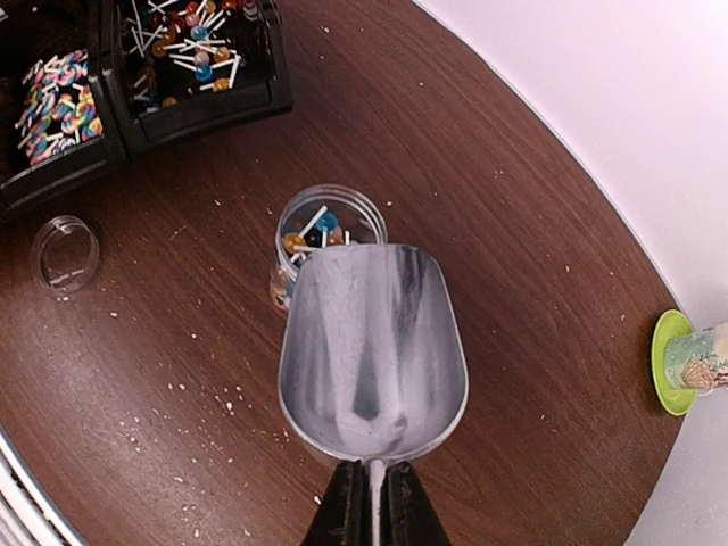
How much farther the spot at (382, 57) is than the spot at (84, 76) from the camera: 184 millimeters.
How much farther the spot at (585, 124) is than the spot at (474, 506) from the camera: 148 millimeters.
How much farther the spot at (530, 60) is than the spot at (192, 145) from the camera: 122 millimeters.
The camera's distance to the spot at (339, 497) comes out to 72 millimeters.
